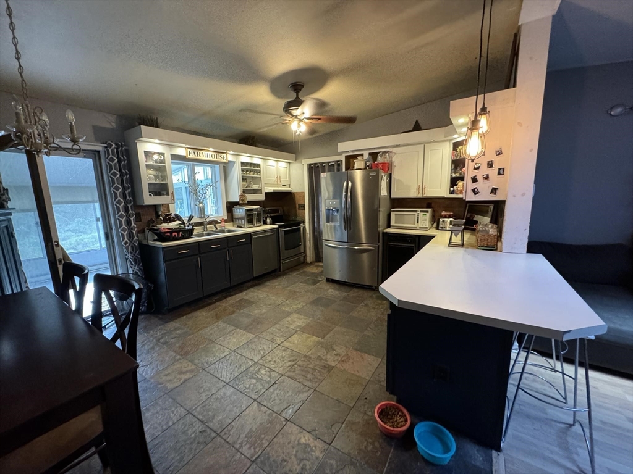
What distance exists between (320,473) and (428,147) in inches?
145

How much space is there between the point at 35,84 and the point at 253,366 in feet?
10.1

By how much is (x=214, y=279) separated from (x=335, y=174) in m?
2.30

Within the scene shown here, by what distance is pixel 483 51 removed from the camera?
97.7 inches

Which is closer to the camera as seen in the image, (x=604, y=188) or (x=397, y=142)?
(x=604, y=188)

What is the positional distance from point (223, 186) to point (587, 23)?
4.35m

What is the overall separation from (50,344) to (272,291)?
2.75m

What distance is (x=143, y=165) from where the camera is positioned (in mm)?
2979

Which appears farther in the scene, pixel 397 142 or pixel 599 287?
pixel 397 142

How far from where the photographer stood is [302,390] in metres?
1.83

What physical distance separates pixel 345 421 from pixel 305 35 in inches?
113

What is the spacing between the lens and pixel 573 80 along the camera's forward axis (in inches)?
97.0

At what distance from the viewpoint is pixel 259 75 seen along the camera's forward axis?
2.52 m

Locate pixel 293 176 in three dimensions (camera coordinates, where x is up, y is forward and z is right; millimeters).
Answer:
(1262, 5141, -481)

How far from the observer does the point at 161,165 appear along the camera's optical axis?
10.5 ft

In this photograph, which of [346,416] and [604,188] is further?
[604,188]

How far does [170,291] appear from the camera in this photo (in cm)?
298

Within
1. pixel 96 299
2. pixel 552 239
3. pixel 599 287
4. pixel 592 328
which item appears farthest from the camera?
pixel 552 239

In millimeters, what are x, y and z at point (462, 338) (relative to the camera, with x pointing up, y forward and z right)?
(-553, 1348, 791)

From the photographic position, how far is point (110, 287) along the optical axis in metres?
1.40

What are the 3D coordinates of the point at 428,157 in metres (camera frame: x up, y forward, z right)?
(1.13, 3.52, 1.58)

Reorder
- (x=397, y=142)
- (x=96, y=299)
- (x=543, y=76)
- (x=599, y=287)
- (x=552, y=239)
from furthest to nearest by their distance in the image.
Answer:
(x=397, y=142) → (x=552, y=239) → (x=599, y=287) → (x=543, y=76) → (x=96, y=299)

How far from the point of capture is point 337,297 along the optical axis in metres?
3.48
